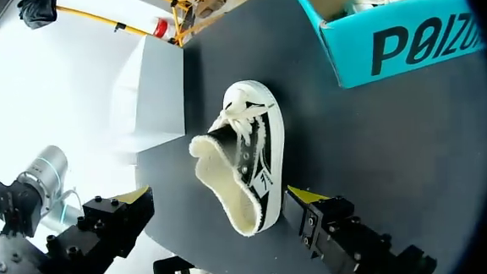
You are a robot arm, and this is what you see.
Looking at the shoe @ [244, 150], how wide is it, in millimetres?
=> Around 137 millimetres, I'd say.
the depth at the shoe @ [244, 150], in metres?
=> That's 0.227 metres.
